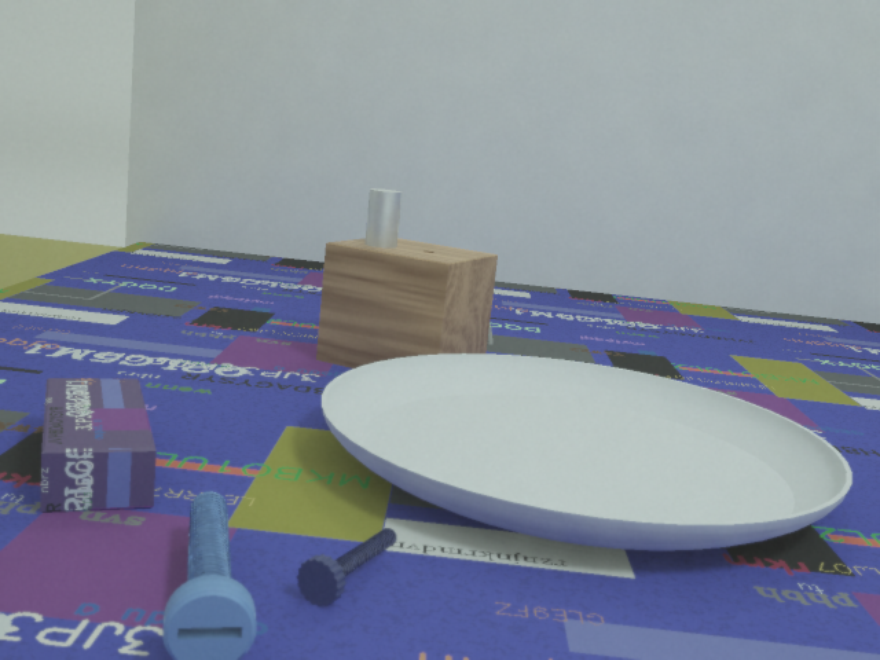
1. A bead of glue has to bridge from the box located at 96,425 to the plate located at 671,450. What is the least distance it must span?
about 56 mm
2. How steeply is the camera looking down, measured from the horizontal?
about 12 deg
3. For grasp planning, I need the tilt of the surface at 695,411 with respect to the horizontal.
about 38 deg
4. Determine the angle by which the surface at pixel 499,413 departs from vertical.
about 90 deg
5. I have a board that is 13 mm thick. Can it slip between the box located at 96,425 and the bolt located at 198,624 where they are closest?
yes
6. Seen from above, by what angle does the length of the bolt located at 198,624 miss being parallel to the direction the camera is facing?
about 15 deg
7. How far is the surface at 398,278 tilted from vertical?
about 0 deg
